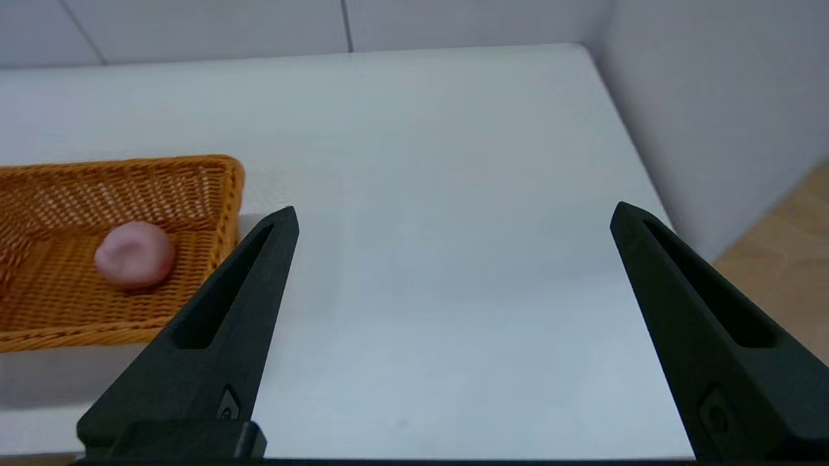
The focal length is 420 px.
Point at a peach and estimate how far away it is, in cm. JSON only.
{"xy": [134, 255], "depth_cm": 41.9}
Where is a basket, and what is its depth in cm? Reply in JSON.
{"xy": [78, 188], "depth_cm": 44.4}
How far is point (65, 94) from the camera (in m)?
0.675
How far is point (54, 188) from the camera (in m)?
0.443
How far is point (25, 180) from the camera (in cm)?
43.6
